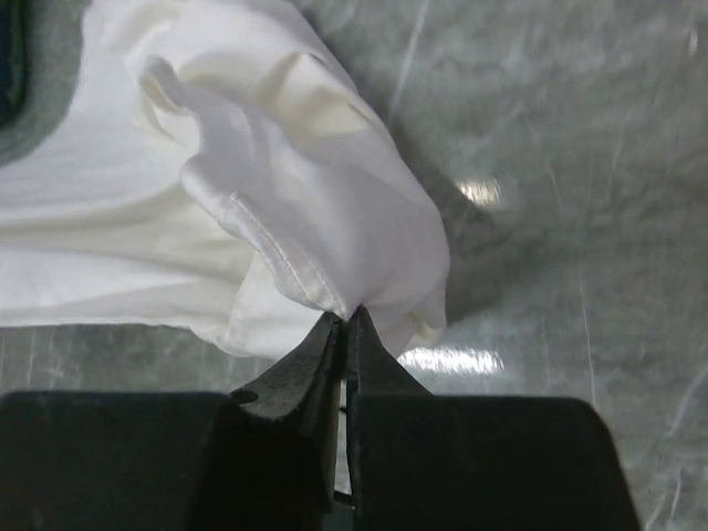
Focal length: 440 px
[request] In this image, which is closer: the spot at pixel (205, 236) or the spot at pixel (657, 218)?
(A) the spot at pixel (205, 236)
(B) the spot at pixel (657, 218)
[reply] (B)
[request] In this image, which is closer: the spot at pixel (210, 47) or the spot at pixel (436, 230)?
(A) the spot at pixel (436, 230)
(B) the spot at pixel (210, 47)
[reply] (A)
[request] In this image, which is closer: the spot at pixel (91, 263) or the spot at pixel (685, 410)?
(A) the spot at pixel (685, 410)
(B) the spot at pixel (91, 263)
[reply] (A)
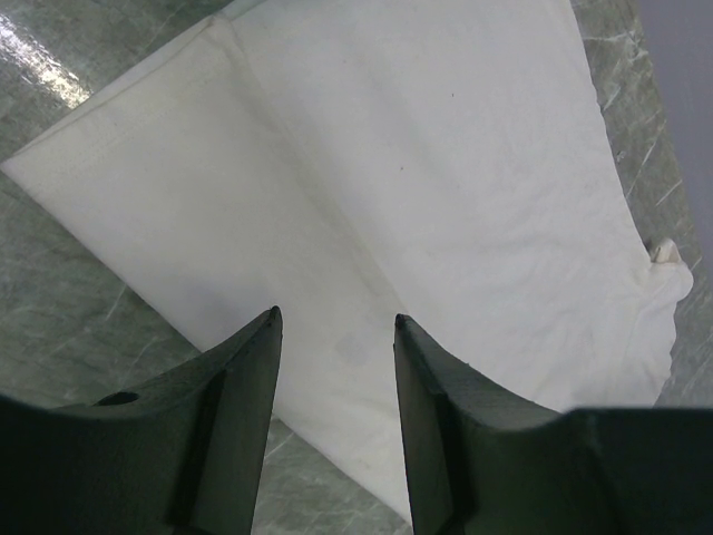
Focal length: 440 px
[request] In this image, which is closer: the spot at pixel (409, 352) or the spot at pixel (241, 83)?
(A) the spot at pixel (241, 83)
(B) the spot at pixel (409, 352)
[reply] (B)
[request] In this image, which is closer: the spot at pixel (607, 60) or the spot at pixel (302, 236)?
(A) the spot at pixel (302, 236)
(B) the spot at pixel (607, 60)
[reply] (A)
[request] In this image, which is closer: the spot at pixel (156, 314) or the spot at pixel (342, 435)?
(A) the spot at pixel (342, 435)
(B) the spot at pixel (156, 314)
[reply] (B)
